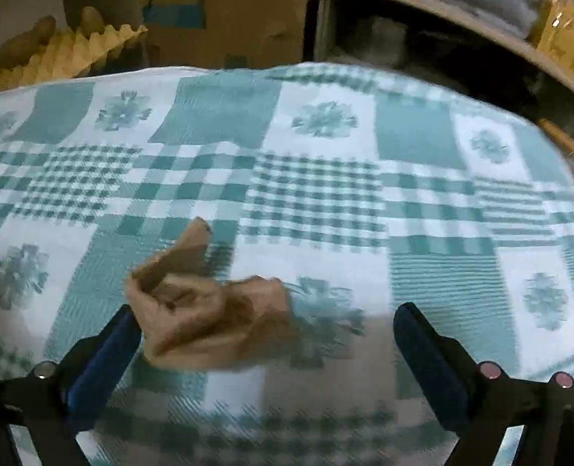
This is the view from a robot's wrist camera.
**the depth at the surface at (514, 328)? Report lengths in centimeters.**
13.2 centimeters

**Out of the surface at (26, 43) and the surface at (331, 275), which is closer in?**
the surface at (331, 275)

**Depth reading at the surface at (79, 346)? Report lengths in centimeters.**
7.2 centimeters

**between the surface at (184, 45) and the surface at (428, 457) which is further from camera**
the surface at (184, 45)

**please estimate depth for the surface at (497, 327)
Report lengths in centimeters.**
13.3 centimeters

